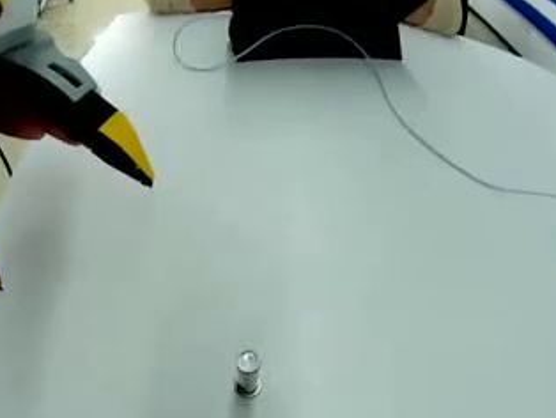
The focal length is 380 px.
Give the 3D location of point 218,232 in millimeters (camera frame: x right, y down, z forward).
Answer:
(-44, 18, 276)

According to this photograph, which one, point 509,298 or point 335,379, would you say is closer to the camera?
point 335,379

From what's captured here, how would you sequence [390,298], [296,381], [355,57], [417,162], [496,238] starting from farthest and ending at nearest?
[355,57] → [417,162] → [496,238] → [390,298] → [296,381]

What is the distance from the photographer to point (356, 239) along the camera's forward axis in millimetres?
282

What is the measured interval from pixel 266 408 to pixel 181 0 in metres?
0.577

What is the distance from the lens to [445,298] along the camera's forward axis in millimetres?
257

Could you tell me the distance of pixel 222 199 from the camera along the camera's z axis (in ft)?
0.974

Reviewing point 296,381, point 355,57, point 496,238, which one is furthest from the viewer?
point 355,57

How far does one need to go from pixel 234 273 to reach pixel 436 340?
15.2cm

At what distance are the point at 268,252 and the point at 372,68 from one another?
0.315m

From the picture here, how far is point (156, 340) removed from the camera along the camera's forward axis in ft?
0.722

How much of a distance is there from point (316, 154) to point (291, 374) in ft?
0.642

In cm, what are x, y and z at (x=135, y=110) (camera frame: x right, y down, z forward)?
(-14.6, -11.1, 37.1)

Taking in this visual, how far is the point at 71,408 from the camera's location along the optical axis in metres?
0.184

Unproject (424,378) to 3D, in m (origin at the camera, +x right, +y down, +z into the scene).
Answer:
(0.102, 0.106, 0.218)

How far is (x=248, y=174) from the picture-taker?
316 millimetres

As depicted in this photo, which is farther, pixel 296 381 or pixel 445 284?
pixel 445 284

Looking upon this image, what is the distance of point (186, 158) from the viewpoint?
32.5 cm

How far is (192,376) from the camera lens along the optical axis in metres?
0.208

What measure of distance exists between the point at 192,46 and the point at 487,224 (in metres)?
0.409

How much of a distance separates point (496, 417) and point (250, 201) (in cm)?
25.0

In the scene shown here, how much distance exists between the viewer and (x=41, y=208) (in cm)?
28.4

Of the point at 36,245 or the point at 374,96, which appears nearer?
the point at 36,245
